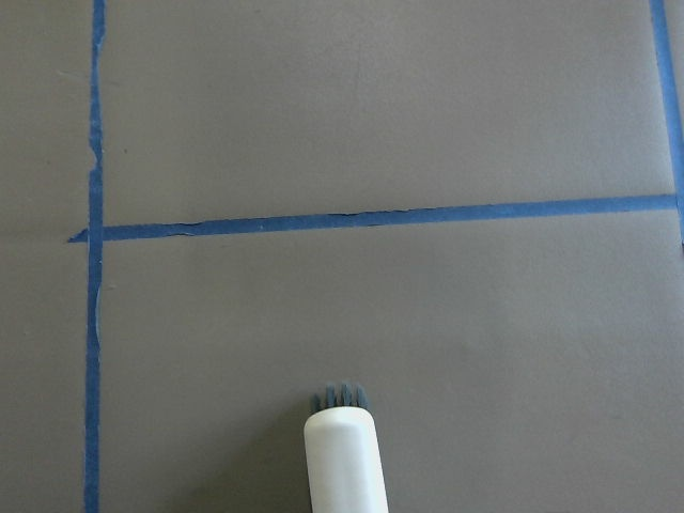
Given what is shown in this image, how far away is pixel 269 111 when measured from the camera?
0.346m

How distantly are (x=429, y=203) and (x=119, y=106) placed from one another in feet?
0.749

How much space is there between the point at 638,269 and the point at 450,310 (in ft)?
0.422

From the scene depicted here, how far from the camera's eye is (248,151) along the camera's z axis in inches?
13.53

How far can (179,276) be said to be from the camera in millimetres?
335

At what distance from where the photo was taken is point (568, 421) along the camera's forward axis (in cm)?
31.9

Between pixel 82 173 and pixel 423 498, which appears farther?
pixel 82 173

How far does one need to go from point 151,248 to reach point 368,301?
15.2 centimetres

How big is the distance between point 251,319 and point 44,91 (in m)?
0.221

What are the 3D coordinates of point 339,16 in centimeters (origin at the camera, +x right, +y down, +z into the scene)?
(-0.3, -17.1, 35.4)

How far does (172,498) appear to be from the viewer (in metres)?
0.318

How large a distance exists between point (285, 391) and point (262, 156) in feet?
0.526

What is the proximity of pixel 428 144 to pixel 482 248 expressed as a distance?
0.080 m

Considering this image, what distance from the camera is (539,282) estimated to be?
33.0 centimetres

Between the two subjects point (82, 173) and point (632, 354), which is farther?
point (82, 173)

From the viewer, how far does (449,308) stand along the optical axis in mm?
329

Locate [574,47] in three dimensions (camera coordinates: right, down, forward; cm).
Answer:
(16.3, -14.6, 34.8)

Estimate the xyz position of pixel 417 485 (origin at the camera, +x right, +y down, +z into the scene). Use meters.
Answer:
(0.047, 0.148, 0.316)

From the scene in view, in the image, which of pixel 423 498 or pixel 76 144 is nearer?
pixel 423 498

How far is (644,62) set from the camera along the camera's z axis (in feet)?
1.134

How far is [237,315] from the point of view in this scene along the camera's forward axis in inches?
13.03
